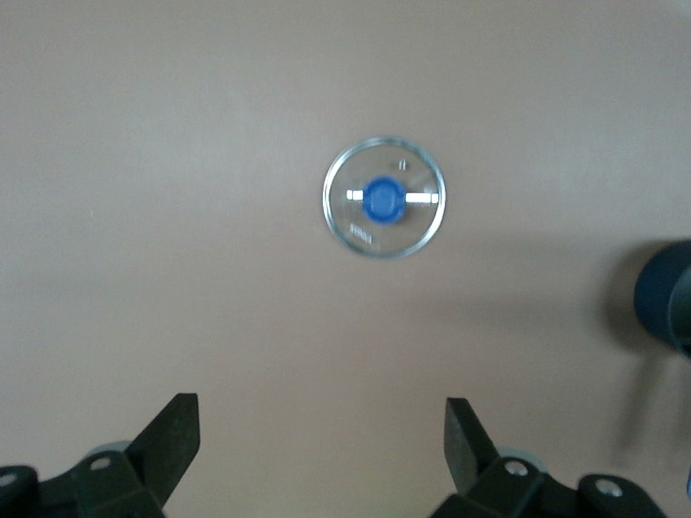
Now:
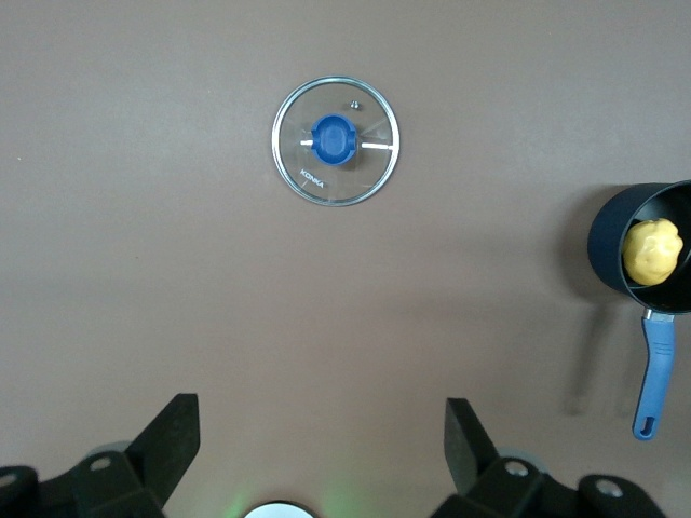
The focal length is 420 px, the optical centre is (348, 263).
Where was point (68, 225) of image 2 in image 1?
[133, 272]
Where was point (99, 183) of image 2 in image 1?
[163, 235]
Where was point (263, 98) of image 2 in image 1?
[316, 158]
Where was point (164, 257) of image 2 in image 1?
[220, 304]
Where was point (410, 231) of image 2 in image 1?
[455, 282]
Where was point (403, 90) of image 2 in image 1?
[449, 149]
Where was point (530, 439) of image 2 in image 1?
hidden
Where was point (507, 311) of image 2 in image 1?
[552, 361]
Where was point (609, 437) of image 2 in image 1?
[661, 493]
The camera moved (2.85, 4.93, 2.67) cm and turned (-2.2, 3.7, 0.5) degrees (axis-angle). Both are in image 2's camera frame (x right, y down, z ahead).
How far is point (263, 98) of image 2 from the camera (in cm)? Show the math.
Match in image 1: (316, 158)
Lens distortion: small
Without the rotation = (316, 158) rotated by (2.2, -3.7, -0.5) degrees = (287, 140)
Parallax in y = 140 - 98 = 42 px
Pixels from centre = 140 - 263 = -123 px
Depth = (focal length × move down - pixels from centre × move ahead) / parallax = (420 × 4.93 - (-123) × 2.67) / 42 = (2070.6 - (-328.41)) / 42 = 2399.01 / 42 = 57.1 cm
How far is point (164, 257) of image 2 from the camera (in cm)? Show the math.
Match in image 1: (220, 304)
Lens distortion: small
Without the rotation = (220, 304) rotated by (2.2, -3.7, -0.5) degrees = (190, 290)
Parallax in y = 290 - 257 = 33 px
Pixels from centre = 290 - 263 = 27 px
Depth = (focal length × move down - pixels from centre × move ahead) / parallax = (420 × 4.93 - 27 × 2.67) / 33 = (2070.6 - 72.09) / 33 = 1998.51 / 33 = 60.6 cm
